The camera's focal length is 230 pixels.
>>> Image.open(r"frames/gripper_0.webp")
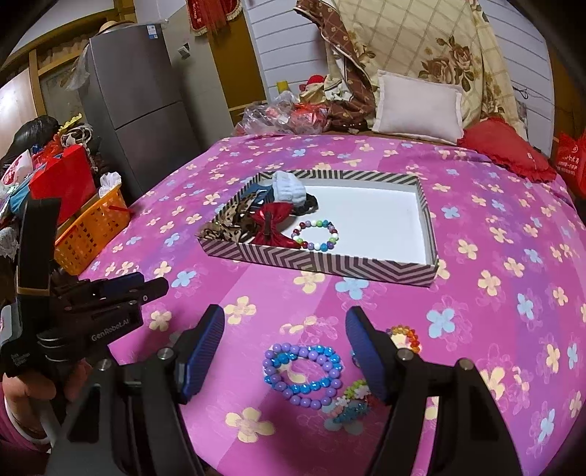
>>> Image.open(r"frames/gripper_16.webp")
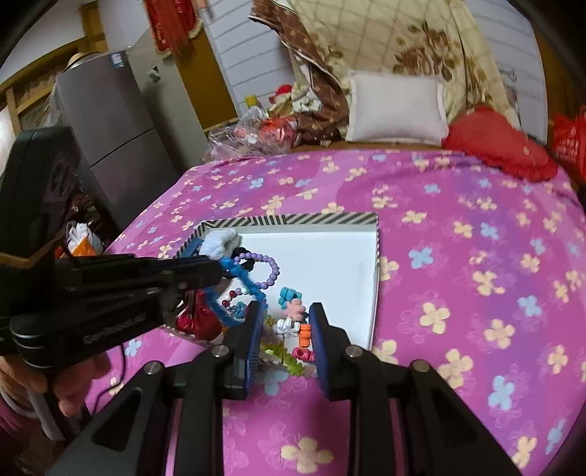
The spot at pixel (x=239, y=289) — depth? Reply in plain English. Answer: Somewhere near 30.6 cm.
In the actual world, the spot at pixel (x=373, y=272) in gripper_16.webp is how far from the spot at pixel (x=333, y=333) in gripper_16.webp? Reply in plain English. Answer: It comes to 20.1 cm.
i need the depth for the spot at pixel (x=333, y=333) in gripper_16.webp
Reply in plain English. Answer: About 9.0 cm from the camera.
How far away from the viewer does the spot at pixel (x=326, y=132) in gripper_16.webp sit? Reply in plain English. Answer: Estimated at 78.1 cm.
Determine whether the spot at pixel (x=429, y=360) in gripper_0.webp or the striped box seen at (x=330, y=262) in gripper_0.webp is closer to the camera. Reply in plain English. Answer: Looks like the spot at pixel (x=429, y=360) in gripper_0.webp.
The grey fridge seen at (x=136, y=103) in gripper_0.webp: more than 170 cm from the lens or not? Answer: Nope.
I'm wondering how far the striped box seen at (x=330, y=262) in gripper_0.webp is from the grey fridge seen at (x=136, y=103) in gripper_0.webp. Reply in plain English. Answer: Roughly 144.0 cm in a straight line.
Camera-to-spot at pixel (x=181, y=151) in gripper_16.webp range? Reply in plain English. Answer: The camera is 159.0 cm from the spot at pixel (x=181, y=151) in gripper_16.webp.
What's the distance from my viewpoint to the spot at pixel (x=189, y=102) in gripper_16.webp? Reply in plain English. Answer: Maybe 123.4 cm.
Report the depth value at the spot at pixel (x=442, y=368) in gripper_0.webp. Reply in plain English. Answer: Estimated at 6.4 cm.
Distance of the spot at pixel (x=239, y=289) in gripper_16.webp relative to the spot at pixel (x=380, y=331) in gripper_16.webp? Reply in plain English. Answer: I get 19.3 cm.
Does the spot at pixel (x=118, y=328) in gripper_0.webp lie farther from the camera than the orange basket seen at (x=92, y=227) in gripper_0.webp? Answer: Nope.
